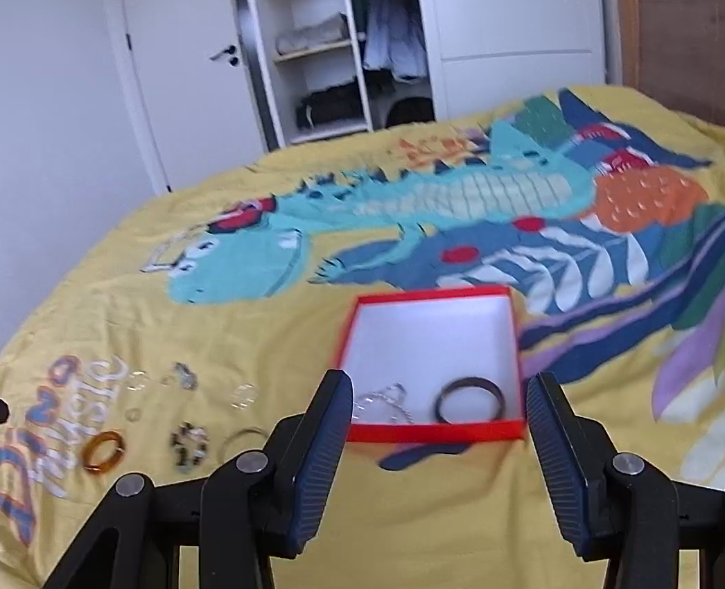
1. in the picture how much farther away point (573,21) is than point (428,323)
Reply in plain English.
Estimated 73 cm.
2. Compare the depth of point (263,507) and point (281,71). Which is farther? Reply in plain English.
Point (281,71) sits farther back.
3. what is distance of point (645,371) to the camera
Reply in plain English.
I'd say 37 cm.
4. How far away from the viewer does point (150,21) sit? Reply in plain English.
It's roughly 186 cm from the lens.
